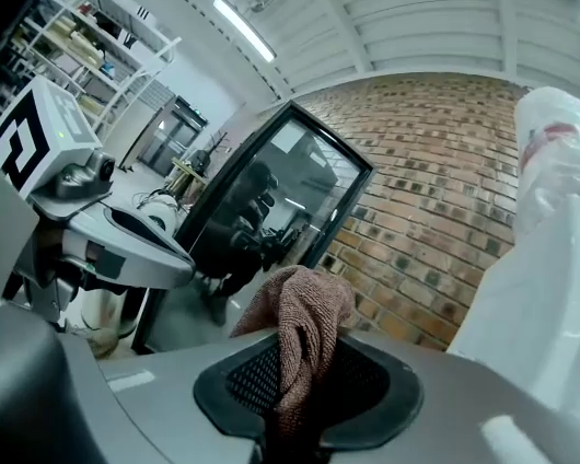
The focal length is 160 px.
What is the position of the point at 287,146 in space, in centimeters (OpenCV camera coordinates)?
(-1.3, -27.4, 50.1)

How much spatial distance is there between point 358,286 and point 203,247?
501 millimetres

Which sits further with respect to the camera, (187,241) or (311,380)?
(187,241)

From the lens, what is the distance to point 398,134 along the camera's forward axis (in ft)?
2.253

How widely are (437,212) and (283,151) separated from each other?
1.803 ft

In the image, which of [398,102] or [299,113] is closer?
[299,113]

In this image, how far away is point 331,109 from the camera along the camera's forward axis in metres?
1.243

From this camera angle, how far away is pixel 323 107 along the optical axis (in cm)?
135.5

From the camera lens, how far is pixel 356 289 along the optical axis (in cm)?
49.8

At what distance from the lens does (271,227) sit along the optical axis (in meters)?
0.491

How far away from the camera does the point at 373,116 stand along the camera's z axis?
0.870 m

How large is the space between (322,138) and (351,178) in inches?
6.57

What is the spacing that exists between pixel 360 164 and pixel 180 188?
7.744 ft

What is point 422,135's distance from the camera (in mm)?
593

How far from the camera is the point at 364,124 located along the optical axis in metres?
0.880

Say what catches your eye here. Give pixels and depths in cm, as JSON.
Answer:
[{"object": "cloth", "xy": [302, 310], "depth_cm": 8.4}]

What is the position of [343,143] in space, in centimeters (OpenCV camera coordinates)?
(16.7, -29.2, 49.4)

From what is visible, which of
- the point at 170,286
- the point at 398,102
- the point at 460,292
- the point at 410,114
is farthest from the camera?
the point at 398,102
